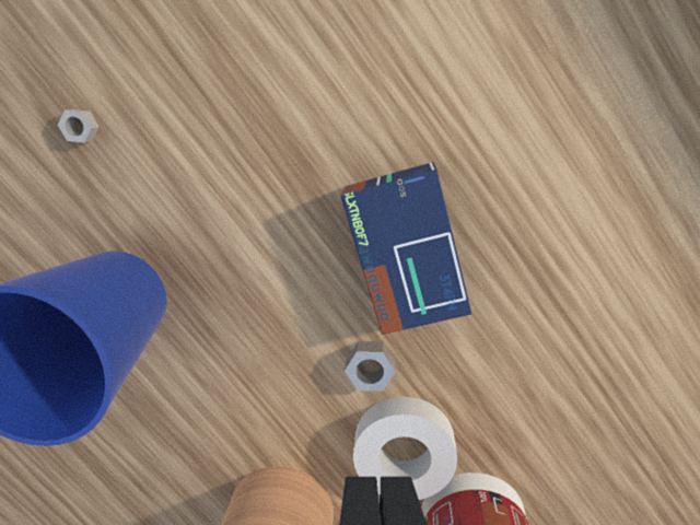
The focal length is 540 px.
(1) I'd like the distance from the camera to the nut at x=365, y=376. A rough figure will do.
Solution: Approximately 13in.
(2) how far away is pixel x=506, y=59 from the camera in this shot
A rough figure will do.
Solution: The depth is 10in.
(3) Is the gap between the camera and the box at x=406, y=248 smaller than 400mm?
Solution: Yes.
